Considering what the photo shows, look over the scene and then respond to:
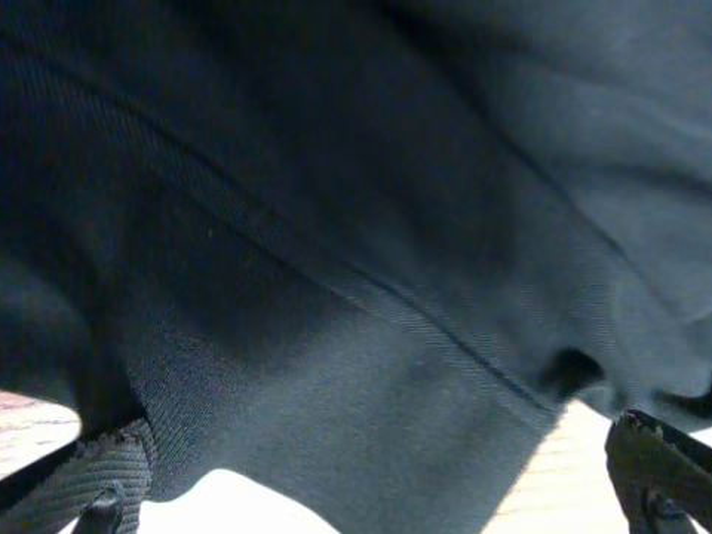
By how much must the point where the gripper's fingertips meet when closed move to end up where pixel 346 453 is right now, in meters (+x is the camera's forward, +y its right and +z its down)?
(0.042, -0.007, 0.019)

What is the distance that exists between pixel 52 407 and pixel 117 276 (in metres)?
0.03

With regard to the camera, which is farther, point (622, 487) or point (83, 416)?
point (83, 416)

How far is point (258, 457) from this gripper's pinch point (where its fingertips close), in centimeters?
4.9

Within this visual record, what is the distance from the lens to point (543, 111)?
0.13 metres

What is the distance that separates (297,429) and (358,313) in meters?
0.04

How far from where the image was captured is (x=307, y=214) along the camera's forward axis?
0.396ft

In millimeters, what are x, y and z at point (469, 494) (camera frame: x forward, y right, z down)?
(150, 36, 72)

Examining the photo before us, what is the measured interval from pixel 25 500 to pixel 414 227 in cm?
9.7

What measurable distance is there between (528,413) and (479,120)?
92 millimetres

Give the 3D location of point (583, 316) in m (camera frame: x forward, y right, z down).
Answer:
(0.148, 0.072, 0.016)

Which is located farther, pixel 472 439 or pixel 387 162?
pixel 472 439

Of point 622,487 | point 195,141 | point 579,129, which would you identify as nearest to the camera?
point 622,487

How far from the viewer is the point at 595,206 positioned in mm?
145

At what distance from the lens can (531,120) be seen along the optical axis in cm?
13.2

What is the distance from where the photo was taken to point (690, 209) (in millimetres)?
153

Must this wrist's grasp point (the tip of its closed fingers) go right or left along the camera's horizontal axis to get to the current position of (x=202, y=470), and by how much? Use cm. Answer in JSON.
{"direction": "left", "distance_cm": 4.3}

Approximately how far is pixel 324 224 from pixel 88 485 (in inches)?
2.84

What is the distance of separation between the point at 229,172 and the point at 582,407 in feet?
0.47

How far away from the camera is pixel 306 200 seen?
0.395ft

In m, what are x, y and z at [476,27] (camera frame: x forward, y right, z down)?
(0.121, 0.031, -0.061)

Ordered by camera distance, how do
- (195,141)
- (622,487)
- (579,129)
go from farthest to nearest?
(579,129) → (195,141) → (622,487)

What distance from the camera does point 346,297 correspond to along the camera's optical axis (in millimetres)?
127

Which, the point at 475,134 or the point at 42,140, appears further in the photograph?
the point at 475,134

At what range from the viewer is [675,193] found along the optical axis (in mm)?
150

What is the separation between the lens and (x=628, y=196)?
14.6cm

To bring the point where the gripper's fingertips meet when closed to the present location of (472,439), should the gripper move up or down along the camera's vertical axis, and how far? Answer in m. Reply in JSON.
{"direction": "down", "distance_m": 0.020}
